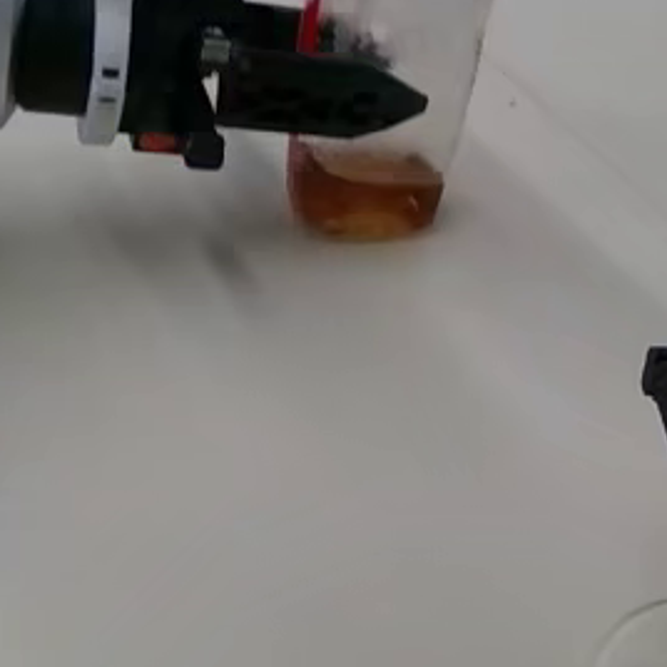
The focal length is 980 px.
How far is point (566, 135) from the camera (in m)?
0.436
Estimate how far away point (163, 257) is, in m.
0.364
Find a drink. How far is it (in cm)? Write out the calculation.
Position in the image: (347, 192)
Opposite edges: (290, 185), (438, 205)
Apparent size = √((438 − 290)² + (205 − 185)²) = 149 px
Real size ≈ 5.7 cm
Depth = focal length × real size ÷ apparent size = 980 × 5.7 ÷ 149 = 37.5 cm
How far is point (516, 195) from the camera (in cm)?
39.9
